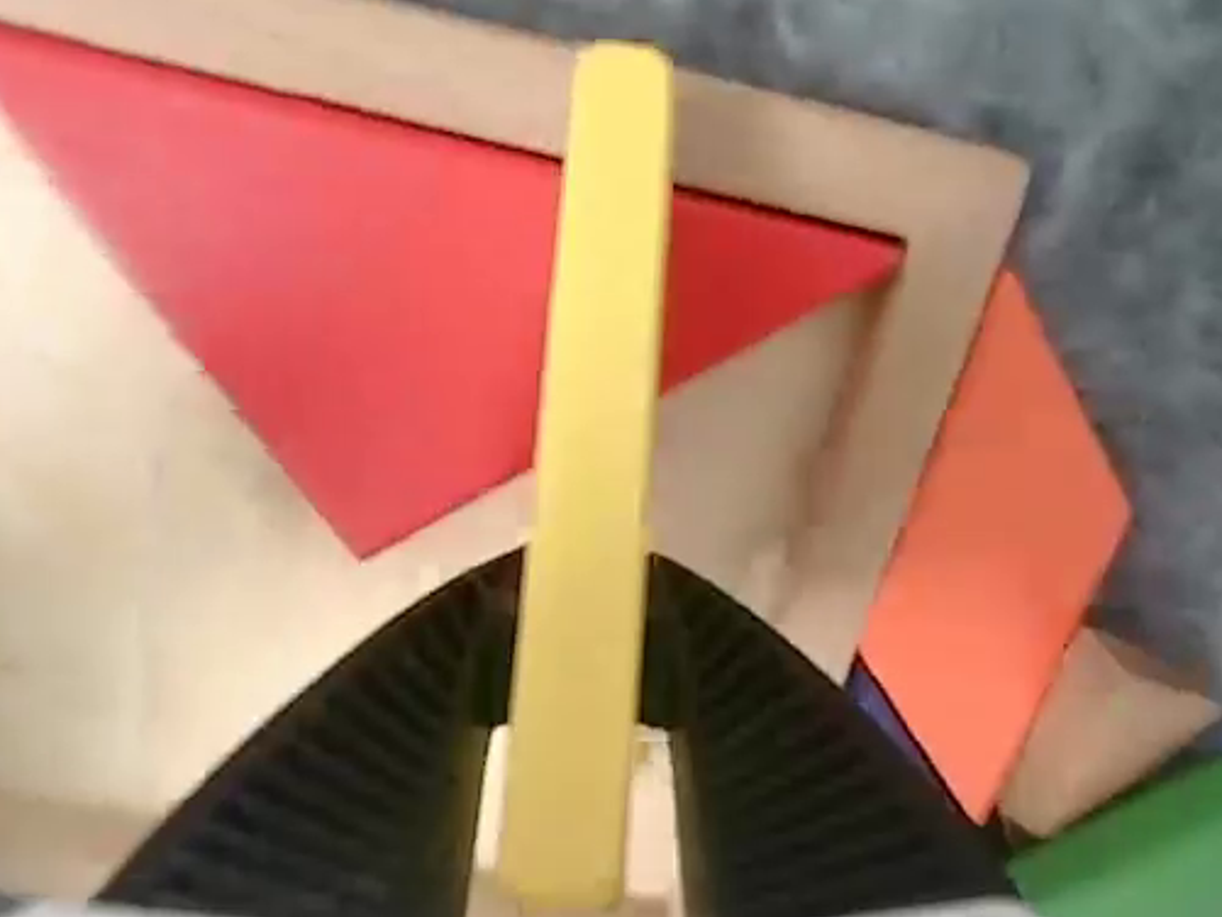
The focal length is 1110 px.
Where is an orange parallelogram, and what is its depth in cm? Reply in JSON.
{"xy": [1001, 530], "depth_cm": 12.6}
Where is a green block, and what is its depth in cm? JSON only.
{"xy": [1159, 864], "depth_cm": 13.7}
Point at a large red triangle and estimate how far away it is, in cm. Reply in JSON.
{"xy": [342, 289], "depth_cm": 11.8}
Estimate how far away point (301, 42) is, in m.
0.107
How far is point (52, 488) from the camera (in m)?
0.134
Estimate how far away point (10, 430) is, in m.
0.132
